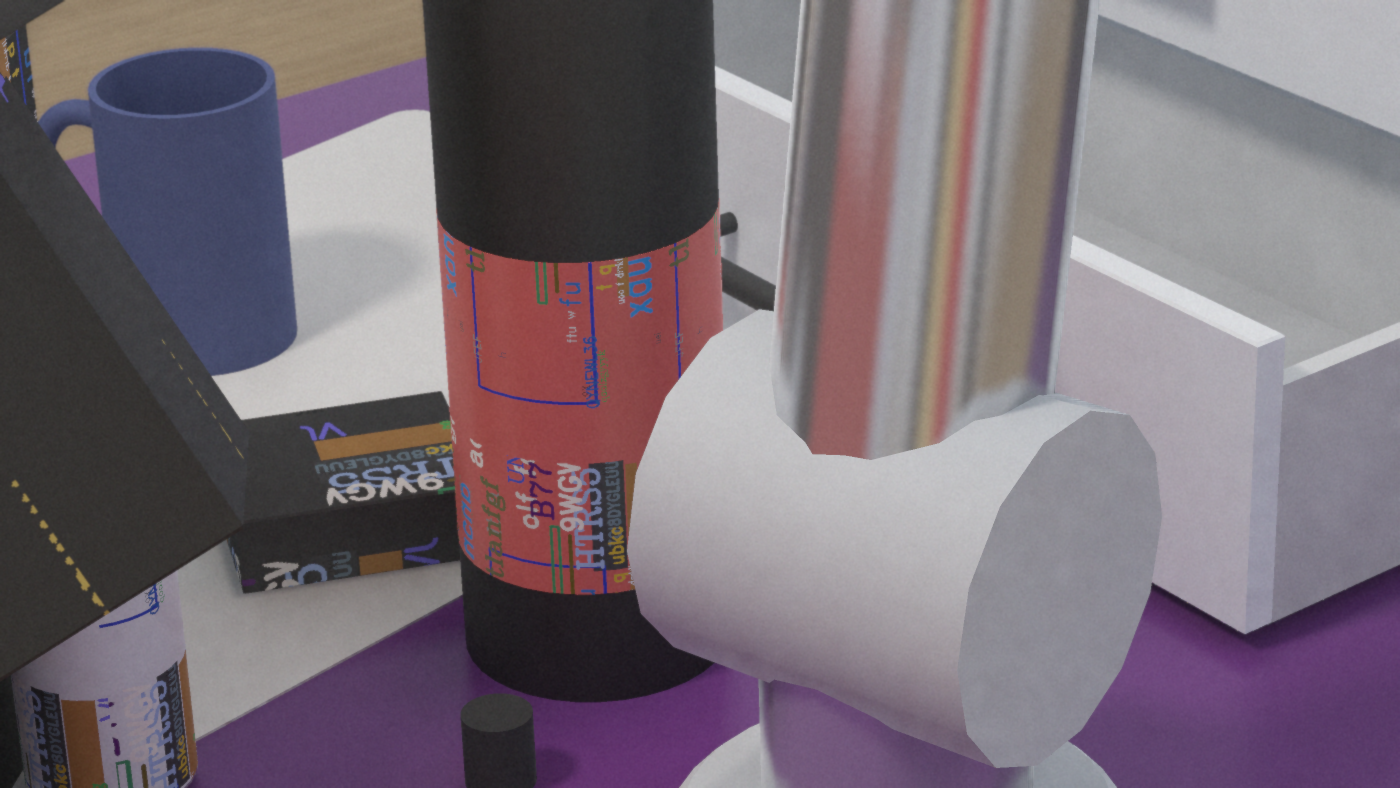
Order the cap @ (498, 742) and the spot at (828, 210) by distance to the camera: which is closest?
spot at (828, 210)
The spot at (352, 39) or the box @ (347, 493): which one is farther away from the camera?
spot at (352, 39)
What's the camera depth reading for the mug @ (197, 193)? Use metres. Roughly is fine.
1.4
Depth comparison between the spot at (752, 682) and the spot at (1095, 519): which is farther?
spot at (752, 682)
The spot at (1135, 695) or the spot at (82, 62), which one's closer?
spot at (1135, 695)
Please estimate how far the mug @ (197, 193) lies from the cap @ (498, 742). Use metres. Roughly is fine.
0.3
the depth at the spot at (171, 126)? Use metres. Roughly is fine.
1.3
